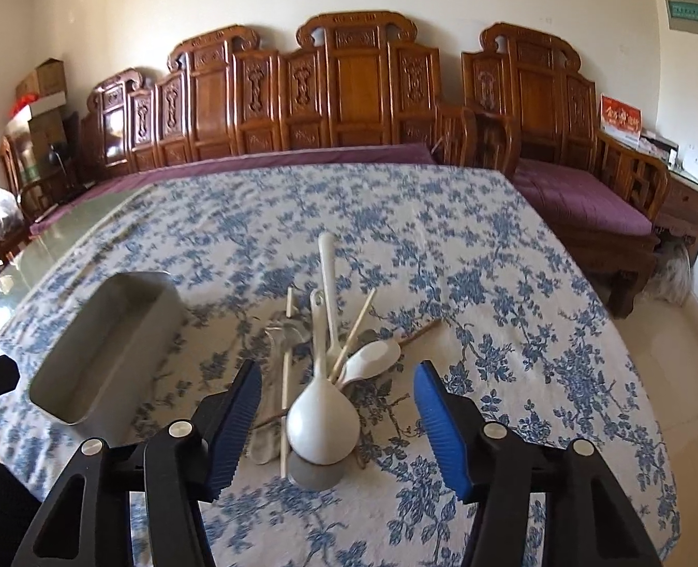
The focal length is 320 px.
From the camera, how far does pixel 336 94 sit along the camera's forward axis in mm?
1198

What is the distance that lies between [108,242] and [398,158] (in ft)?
3.195

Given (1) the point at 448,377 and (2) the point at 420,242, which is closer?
(1) the point at 448,377

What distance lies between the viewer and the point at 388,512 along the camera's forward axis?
0.584 feet

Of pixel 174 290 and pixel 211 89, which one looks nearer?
pixel 174 290

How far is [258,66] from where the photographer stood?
1.165 metres

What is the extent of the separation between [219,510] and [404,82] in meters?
1.439

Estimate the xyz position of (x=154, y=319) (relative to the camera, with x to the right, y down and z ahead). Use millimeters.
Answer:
(-195, 36, 277)

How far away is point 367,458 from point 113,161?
6.710ft

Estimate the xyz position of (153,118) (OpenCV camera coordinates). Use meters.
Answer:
(-1.029, -0.888, 1.299)

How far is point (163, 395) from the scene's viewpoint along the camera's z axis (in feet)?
0.837

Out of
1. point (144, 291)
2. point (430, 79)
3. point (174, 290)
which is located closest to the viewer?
point (174, 290)

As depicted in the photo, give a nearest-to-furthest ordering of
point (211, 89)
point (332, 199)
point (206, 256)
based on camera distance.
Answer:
1. point (206, 256)
2. point (332, 199)
3. point (211, 89)

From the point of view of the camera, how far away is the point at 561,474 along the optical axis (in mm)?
59

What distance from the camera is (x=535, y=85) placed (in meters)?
1.034

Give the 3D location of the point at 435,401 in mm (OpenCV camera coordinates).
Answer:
(29, 39, 99)

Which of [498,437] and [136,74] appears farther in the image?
[136,74]

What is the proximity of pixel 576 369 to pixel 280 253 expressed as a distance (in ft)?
1.301

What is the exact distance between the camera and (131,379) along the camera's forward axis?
0.234 metres

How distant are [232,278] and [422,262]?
0.249 m

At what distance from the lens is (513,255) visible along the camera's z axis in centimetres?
41.3

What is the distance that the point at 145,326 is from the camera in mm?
260

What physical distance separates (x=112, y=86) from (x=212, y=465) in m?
2.127
